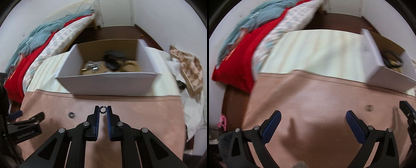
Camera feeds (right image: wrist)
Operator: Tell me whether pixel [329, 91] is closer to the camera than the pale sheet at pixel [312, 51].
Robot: Yes.
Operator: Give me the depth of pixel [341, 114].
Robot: Roughly 0.136 metres.
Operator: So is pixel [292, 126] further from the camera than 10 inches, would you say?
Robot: No.
